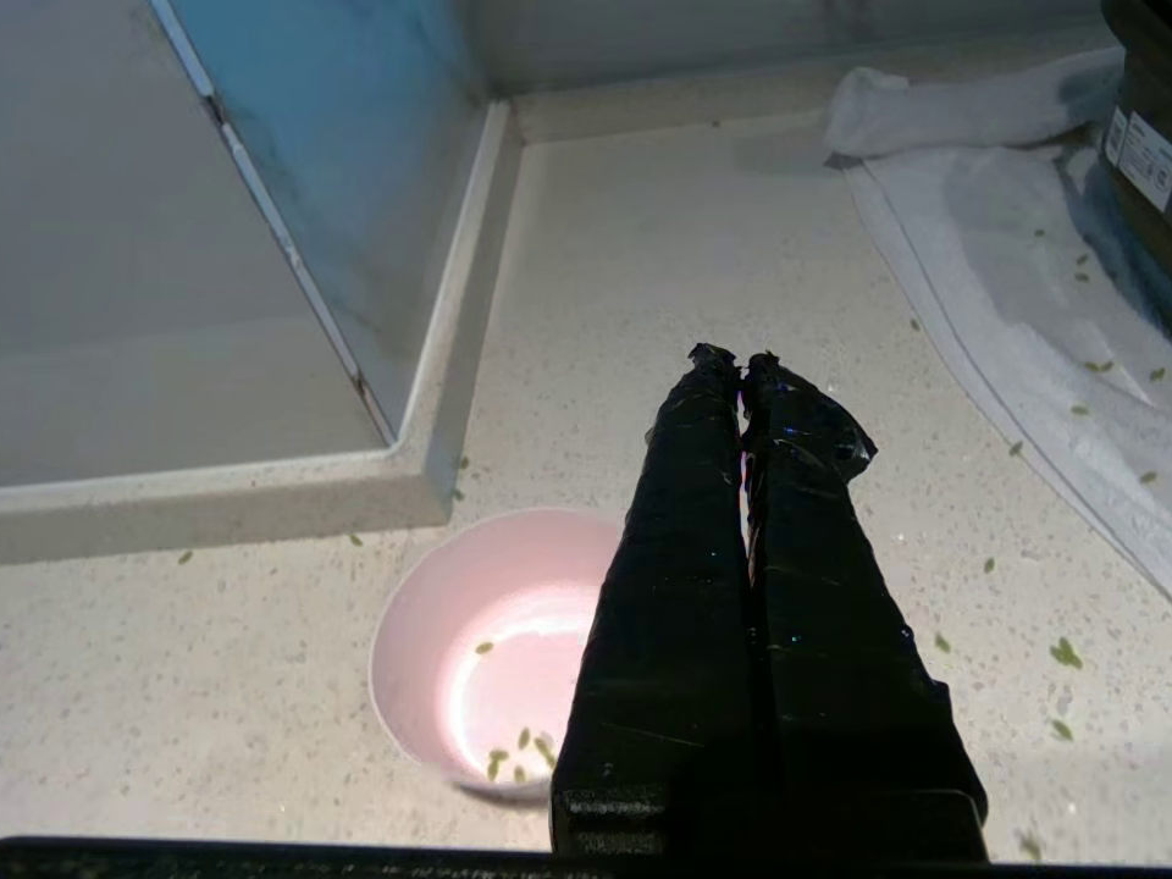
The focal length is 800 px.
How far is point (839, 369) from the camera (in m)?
0.445
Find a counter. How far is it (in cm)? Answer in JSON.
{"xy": [1063, 652], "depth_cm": 31.9}
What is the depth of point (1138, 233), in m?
0.415
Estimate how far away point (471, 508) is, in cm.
40.3
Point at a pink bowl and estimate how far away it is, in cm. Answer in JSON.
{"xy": [474, 642], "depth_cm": 35.2}
